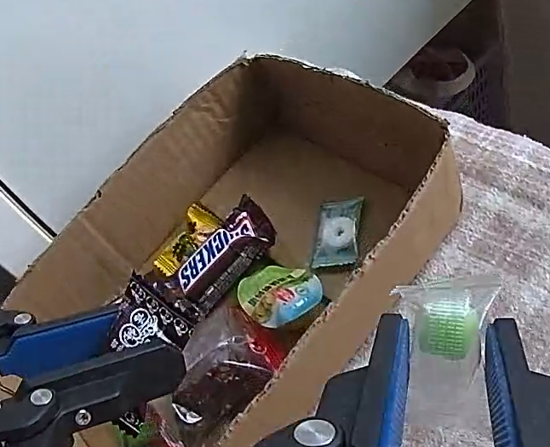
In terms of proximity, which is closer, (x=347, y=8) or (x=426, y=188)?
(x=426, y=188)

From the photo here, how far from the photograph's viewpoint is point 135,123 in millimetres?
375

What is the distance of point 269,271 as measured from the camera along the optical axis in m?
0.277

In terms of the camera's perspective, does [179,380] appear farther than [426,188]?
No

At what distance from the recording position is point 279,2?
0.407 metres

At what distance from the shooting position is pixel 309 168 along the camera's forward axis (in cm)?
32.5

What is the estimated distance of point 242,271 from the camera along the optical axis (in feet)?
0.954

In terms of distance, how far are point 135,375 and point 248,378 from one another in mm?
103

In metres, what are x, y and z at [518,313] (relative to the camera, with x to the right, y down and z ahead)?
(0.112, 0.044, 0.225)

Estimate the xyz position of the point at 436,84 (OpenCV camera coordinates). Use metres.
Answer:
(0.212, -0.188, 0.666)

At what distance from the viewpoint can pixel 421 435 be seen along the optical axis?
0.216 meters

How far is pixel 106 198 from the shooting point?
309 millimetres

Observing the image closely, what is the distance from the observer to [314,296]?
0.254 metres

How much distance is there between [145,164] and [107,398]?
19.9 cm

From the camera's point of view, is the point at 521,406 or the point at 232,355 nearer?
the point at 521,406

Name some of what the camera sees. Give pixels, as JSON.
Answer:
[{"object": "green candy", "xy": [448, 334]}]

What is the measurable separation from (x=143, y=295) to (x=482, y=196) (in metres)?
0.199

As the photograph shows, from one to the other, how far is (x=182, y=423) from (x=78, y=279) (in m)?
0.121
